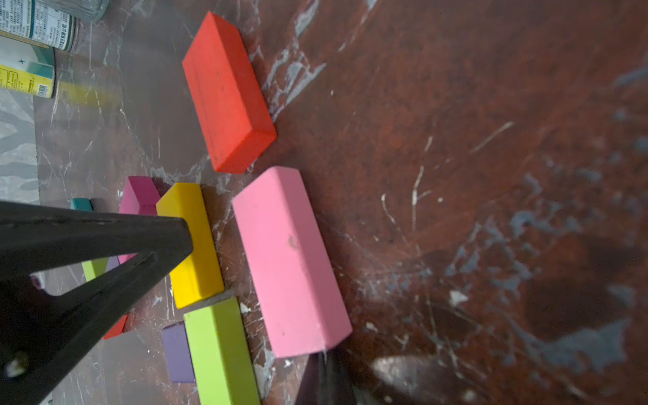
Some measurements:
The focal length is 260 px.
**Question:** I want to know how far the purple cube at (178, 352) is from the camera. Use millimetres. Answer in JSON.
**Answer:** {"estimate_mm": 141}

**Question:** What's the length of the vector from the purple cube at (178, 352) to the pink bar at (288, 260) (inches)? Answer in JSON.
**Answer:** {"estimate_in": 4.1}

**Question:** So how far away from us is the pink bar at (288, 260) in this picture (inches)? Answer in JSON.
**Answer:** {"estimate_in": 3.5}

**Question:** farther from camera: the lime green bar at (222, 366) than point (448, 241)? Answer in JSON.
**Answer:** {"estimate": true}

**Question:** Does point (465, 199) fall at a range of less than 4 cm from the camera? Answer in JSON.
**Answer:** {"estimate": false}

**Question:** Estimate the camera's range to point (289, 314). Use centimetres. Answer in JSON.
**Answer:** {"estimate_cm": 8.9}

